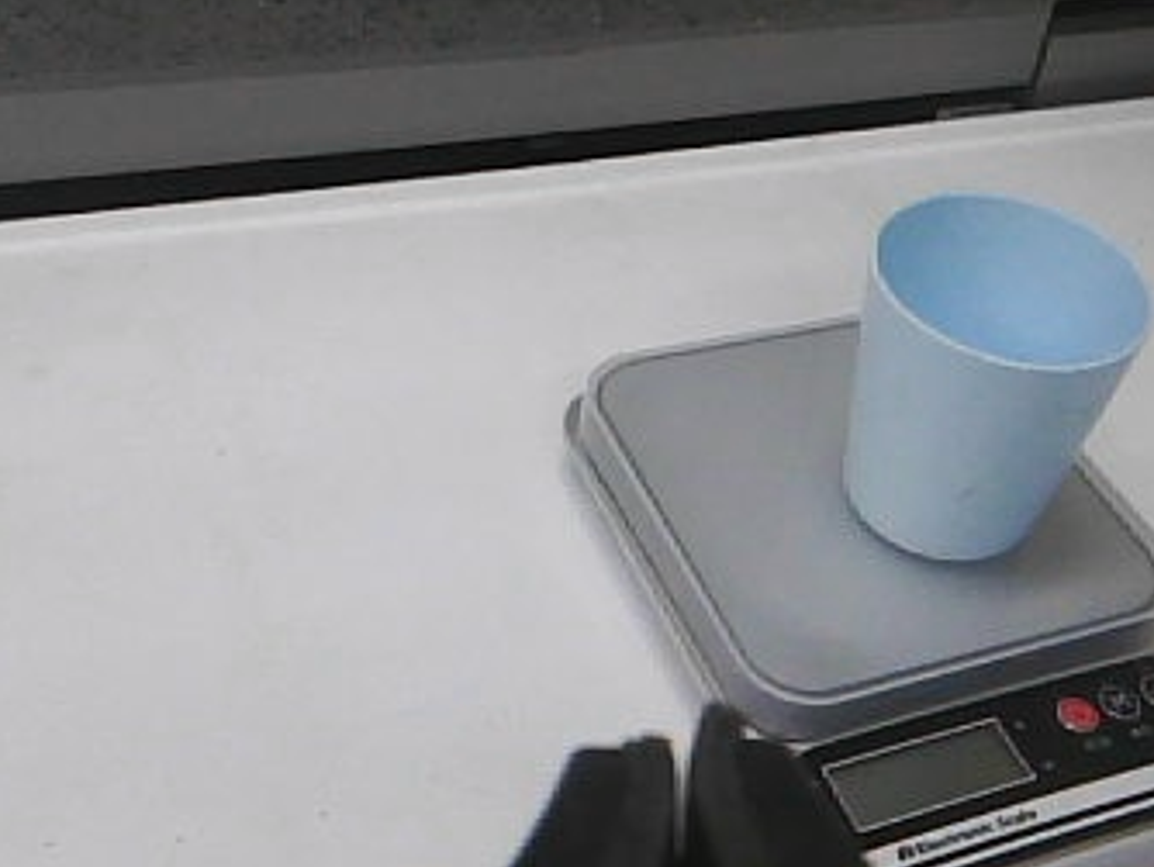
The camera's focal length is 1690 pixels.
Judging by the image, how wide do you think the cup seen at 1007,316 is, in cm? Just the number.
6
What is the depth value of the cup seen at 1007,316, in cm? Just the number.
48
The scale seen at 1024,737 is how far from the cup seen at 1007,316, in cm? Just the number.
12
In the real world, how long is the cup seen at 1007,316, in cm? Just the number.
10
